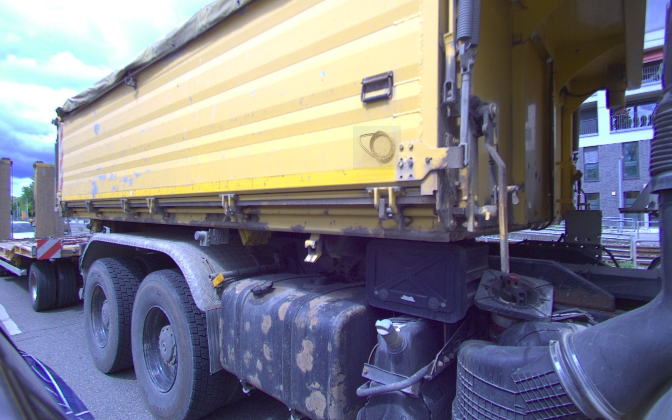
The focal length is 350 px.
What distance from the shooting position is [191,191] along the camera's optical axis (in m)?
2.41

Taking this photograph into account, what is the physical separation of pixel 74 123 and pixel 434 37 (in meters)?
3.91

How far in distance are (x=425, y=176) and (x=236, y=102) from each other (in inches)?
36.5

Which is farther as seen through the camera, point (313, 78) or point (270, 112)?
point (270, 112)

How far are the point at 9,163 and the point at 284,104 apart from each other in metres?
15.0

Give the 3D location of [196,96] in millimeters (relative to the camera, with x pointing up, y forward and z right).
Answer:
(528, 1693, -651)

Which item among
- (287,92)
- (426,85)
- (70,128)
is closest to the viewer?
(426,85)

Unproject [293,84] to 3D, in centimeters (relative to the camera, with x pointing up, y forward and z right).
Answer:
(53, 152, -16)

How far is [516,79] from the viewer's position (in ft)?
4.05

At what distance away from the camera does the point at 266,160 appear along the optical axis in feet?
6.31

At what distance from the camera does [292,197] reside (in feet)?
5.01

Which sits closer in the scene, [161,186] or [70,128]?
[161,186]

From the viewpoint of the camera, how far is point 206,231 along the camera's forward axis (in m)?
2.73

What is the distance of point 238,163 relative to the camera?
1939 millimetres

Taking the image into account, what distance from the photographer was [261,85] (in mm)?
1471

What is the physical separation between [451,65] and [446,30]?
0.12 metres

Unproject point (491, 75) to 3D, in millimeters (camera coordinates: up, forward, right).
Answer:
(478, 1288, 595)

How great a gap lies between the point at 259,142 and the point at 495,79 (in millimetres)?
1193

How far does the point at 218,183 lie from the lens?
209 centimetres

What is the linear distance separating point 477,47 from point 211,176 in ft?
4.72

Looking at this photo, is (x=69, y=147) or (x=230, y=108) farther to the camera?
(x=69, y=147)

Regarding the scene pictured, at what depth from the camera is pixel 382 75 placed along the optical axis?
1.26 metres

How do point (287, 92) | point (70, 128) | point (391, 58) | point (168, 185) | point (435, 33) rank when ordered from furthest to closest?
point (70, 128), point (168, 185), point (287, 92), point (391, 58), point (435, 33)
